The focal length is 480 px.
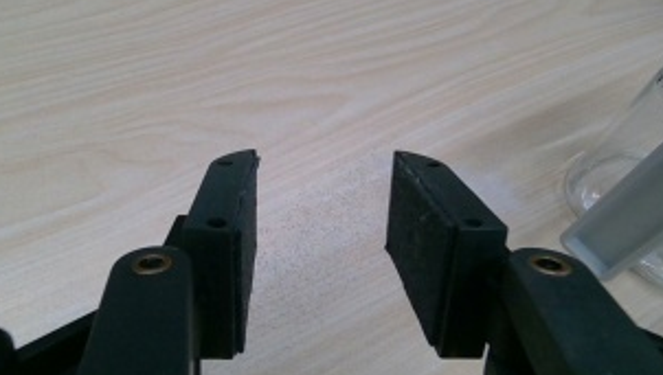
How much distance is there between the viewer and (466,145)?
244mm

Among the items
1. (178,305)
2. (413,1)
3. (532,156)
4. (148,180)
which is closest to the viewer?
(178,305)

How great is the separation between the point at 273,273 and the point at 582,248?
0.377 ft

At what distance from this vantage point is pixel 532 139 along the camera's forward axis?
25.4 cm

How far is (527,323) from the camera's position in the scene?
0.069 meters

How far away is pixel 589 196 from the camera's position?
23.1cm

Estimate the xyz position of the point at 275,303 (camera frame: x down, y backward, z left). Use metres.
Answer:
(0.044, -0.178, 0.021)

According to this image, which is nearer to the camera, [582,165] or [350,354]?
[350,354]

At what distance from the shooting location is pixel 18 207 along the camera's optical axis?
18.3 centimetres

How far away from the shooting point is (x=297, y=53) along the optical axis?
26.6 cm

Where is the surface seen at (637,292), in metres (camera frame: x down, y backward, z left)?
(0.044, -0.208, -0.127)

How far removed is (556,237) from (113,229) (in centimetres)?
19.0

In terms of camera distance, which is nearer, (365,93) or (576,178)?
(576,178)

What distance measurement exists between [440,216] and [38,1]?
0.279m

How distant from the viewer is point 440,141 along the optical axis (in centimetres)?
24.3

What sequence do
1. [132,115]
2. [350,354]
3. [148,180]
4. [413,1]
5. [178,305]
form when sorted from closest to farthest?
1. [178,305]
2. [350,354]
3. [148,180]
4. [132,115]
5. [413,1]

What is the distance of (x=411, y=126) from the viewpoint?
0.246m

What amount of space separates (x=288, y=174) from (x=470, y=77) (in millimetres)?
128

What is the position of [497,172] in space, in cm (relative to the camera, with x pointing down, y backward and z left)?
(-0.7, -23.6, -7.9)

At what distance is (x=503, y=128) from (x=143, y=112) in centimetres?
18.3

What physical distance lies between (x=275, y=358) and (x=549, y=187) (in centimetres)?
15.4

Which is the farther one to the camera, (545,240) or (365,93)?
(365,93)

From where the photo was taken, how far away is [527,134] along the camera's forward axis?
25.6 cm
